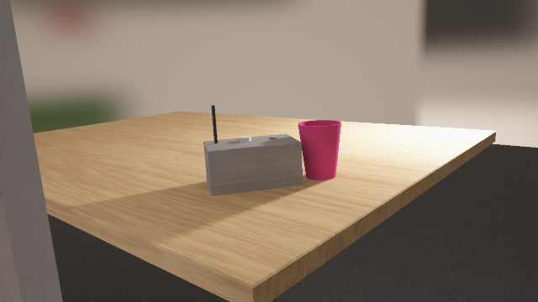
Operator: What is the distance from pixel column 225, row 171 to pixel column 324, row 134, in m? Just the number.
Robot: 0.17
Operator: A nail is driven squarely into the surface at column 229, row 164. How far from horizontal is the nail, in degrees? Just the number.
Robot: 0
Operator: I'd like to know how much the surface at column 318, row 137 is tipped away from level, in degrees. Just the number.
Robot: 83
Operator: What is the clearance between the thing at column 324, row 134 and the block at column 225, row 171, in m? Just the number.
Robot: 0.01
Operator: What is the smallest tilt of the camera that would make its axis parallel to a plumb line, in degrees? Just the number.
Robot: 78
